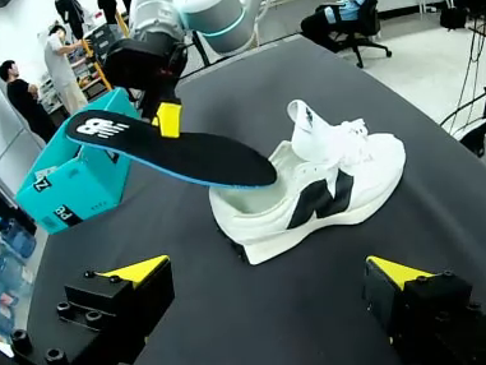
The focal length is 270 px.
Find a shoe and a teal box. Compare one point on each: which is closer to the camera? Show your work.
Shoe: at (338, 171), depth ≈ 33.9 cm
Teal box: at (86, 184), depth ≈ 49.2 cm
Comparison: 33.9 < 49.2
Closer: shoe
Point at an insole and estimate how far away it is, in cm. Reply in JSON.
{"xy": [213, 160], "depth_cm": 29.1}
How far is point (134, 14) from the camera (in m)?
0.38
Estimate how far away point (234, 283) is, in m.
0.34
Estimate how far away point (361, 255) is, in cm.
31.6
